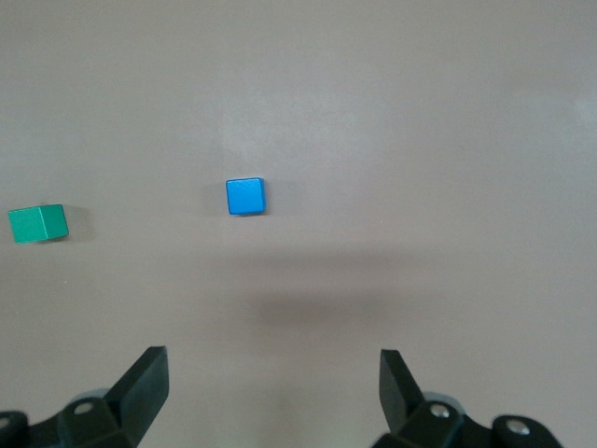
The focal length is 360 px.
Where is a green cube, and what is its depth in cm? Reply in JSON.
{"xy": [40, 223], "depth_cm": 52.2}
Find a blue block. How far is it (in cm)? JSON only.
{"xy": [245, 193], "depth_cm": 51.9}
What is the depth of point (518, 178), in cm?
56.2
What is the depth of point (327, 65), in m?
0.54
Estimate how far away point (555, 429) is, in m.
0.61
